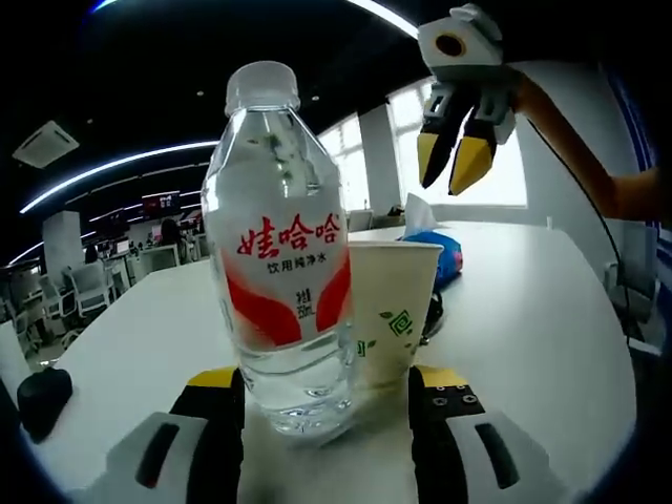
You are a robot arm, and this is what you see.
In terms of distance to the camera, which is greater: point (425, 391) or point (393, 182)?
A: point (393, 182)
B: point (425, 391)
A
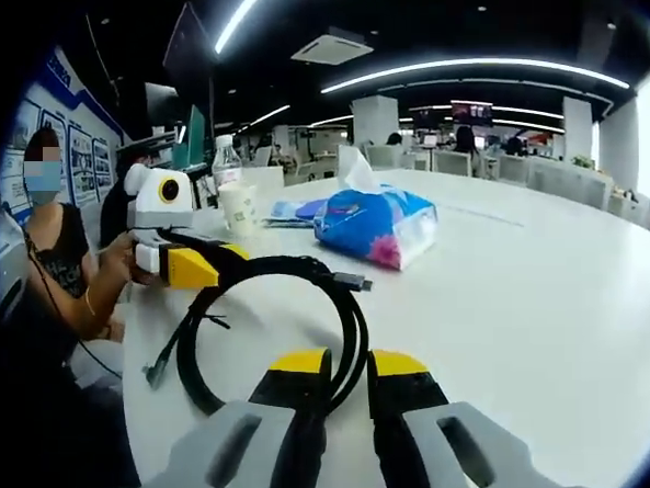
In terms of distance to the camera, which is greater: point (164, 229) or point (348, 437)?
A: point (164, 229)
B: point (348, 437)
A
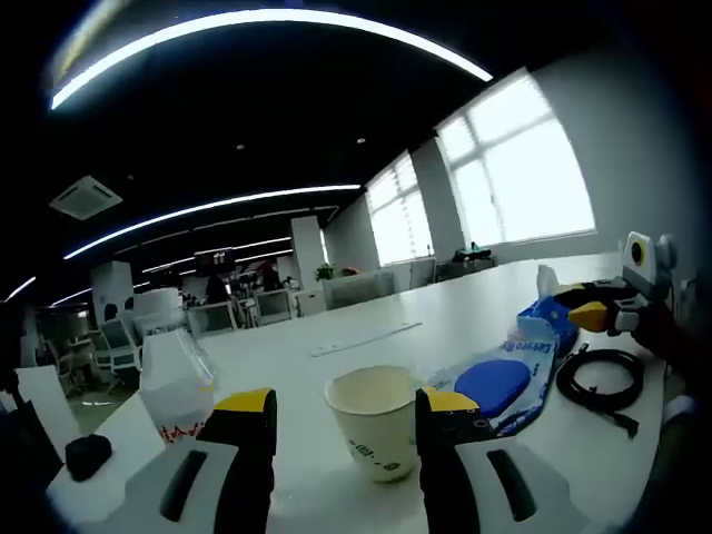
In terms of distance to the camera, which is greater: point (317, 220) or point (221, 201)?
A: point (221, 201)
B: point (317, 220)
B
